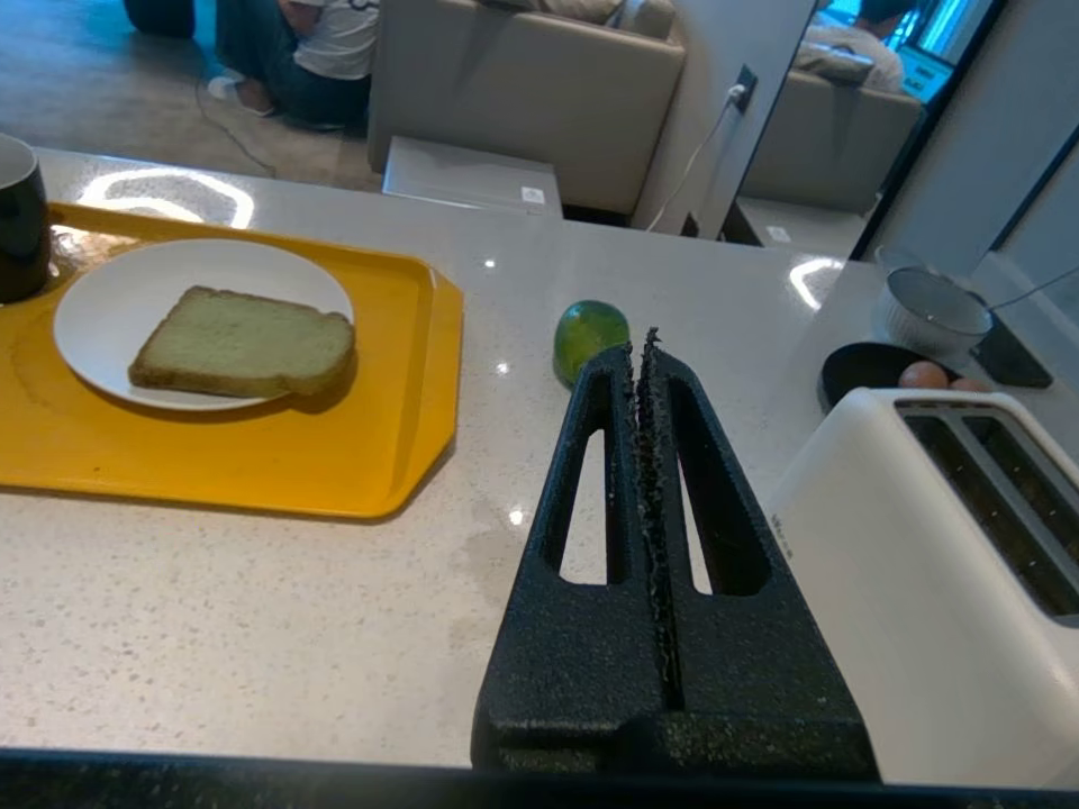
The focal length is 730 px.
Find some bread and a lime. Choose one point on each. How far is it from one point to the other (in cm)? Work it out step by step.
Bread: pixel (238, 344), depth ≈ 51.0 cm
Lime: pixel (592, 327), depth ≈ 58.1 cm
Gap in the image plane ≈ 25.4 cm
Depth gap = 58.1 − 51.0 = 7.1 cm
Total distance = √(gap in the image plane² + depth gap²) = √(25.4² + 7.1²) = 26.4 cm
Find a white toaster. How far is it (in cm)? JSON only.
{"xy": [1037, 661], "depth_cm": 30.9}
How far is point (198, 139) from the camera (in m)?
2.265
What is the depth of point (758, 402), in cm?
65.5
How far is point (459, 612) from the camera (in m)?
0.438
